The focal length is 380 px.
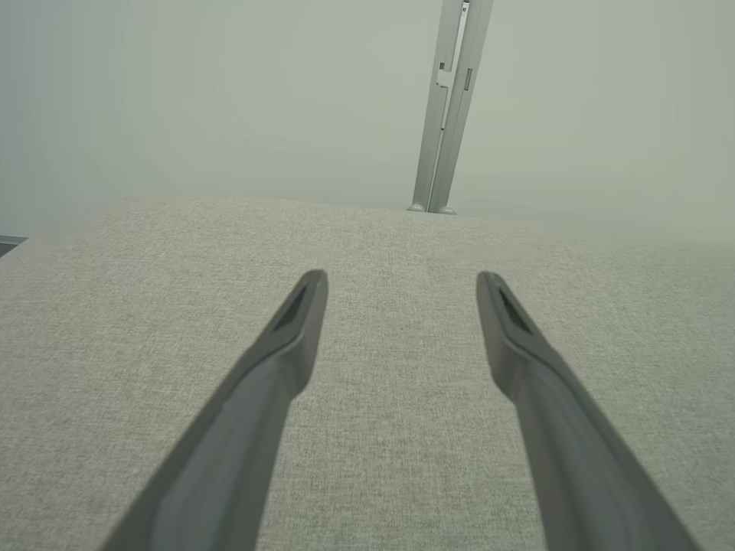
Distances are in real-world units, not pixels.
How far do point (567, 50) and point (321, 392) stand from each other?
0.68 meters

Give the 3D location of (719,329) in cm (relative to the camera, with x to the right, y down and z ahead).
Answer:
(30.0, 4.7, 29.1)

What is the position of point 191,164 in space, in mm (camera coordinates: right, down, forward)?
(-338, -217, 730)

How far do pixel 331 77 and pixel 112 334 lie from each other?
0.54m

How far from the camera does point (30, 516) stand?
0.550 ft

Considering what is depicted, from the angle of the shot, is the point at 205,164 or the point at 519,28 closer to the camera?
the point at 519,28

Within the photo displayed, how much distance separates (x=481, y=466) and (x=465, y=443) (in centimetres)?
1.4

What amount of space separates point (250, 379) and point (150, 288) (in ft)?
0.87

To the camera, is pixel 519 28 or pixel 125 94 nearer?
pixel 519 28

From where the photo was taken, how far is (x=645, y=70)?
0.59 metres

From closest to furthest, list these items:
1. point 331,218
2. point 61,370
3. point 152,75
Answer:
point 61,370 → point 331,218 → point 152,75

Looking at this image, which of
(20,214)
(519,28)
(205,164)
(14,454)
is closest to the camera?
(14,454)

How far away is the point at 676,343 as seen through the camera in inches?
10.77

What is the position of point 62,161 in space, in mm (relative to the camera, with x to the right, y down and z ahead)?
(-598, -225, 738)

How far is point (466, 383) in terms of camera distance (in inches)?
9.18

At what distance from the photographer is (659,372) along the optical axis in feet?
0.82

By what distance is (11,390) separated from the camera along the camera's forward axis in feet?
0.71

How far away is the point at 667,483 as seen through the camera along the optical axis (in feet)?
0.63

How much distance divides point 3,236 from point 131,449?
97.2cm

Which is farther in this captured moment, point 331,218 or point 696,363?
point 331,218

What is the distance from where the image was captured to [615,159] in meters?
0.68

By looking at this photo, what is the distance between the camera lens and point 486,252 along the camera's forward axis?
36.1 centimetres

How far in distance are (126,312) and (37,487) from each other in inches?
4.70
